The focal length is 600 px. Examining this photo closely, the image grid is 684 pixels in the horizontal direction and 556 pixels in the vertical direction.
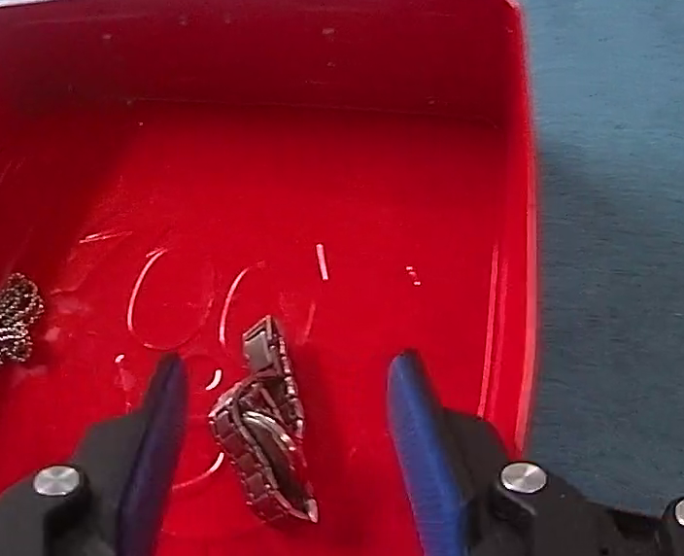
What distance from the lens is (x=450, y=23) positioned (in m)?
0.198

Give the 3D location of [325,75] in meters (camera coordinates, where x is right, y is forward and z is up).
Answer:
(-0.006, 0.232, 0.082)

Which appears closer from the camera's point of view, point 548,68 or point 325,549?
point 325,549

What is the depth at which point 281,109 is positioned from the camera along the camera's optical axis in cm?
25.1

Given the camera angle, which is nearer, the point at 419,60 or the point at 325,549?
the point at 325,549

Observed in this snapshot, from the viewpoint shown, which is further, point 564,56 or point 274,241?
point 564,56

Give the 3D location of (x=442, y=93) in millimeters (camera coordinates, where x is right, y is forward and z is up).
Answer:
(41, 226, 72)

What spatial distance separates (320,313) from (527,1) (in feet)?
0.647

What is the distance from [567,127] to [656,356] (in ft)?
0.340

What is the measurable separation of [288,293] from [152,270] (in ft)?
0.184

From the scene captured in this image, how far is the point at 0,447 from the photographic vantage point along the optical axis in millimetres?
194

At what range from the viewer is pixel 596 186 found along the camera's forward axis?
222mm

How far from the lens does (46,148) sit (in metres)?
0.264

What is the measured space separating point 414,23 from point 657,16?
0.534 feet

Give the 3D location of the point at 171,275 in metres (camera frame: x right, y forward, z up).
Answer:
(-0.065, 0.224, 0.000)

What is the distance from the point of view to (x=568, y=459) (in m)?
0.178

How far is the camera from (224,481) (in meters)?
0.185

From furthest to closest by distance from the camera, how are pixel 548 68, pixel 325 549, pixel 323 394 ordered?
pixel 548 68 > pixel 323 394 > pixel 325 549

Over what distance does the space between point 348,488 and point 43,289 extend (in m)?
0.146

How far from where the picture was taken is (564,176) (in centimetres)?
22.6

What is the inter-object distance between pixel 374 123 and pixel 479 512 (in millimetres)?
195

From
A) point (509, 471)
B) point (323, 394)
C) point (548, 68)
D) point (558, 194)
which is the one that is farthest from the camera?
point (548, 68)

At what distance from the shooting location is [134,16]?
0.220 m
